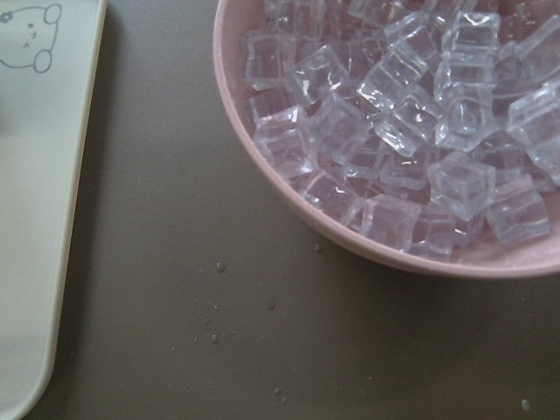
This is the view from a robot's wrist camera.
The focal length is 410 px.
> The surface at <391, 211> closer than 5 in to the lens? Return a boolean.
false
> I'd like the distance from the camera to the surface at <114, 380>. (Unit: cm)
21.9
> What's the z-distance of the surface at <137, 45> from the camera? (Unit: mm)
289
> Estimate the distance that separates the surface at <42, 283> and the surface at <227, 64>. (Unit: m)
0.166
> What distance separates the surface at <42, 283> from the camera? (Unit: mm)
234
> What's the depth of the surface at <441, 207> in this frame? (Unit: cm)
19.3
